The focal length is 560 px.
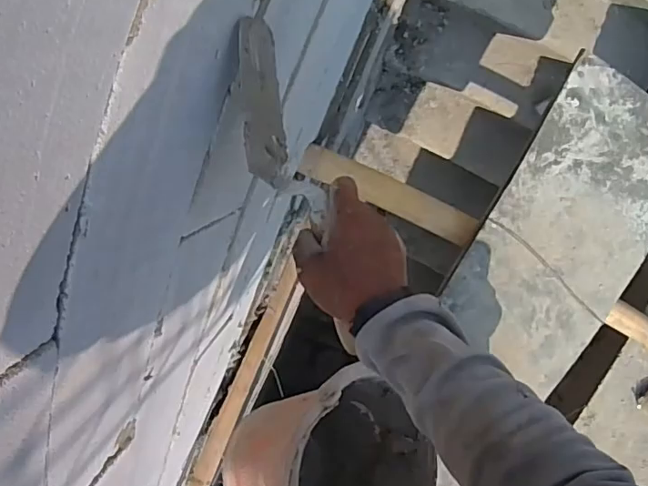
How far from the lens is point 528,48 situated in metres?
1.647

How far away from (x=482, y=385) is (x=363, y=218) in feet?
0.520

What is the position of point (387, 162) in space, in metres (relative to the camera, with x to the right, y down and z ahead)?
(0.252, -0.329, 2.244)

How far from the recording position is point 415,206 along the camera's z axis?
3.430 ft

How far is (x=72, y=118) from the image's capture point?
0.258m

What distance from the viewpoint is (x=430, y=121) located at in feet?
6.496

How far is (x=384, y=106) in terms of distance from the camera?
2017 mm

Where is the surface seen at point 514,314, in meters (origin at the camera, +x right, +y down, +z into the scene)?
(0.363, 0.126, 1.020)

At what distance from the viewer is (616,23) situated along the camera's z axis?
1427 mm

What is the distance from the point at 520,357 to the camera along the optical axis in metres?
1.035

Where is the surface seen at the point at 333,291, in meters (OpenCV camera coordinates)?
(0.007, 0.036, 0.422)

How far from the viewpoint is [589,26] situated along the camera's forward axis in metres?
1.417

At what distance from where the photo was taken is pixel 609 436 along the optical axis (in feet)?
3.815
